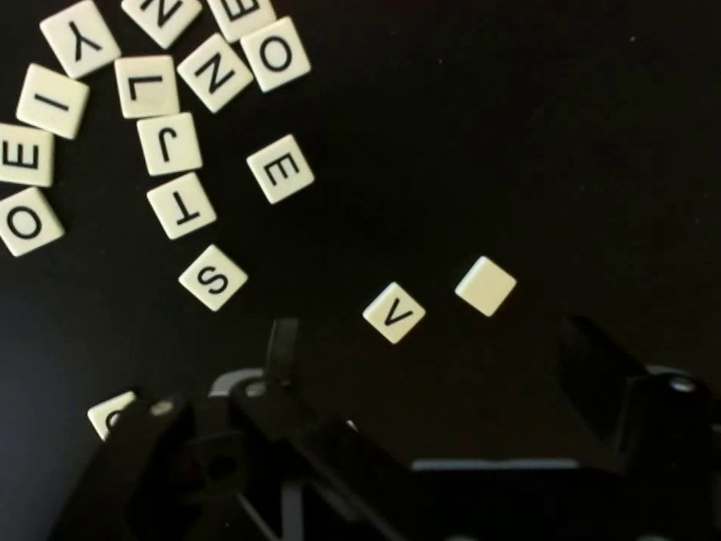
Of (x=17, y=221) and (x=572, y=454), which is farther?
(x=572, y=454)

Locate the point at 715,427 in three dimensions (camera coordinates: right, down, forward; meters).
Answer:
(0.066, 0.029, 0.106)

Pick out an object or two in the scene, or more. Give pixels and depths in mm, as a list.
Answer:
- blank tile (485,285): 229 mm

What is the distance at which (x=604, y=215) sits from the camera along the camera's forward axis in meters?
0.233

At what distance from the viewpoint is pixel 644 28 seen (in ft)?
0.705

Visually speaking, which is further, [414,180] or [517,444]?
[517,444]

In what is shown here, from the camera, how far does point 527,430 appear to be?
0.831ft

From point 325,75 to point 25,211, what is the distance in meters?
0.116

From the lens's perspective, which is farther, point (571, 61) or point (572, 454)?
point (572, 454)

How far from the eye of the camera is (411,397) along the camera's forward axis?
23.7cm

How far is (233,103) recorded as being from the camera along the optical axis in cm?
19.3

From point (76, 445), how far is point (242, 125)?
14.2 cm

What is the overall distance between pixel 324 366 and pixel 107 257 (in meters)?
0.094

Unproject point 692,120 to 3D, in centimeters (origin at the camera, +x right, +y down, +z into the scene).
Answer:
(13.3, -6.0, 22.9)

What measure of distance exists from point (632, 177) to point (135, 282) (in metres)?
0.201

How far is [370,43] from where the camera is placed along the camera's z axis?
0.646 ft

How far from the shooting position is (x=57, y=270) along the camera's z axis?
0.195 metres

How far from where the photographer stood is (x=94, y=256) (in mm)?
197
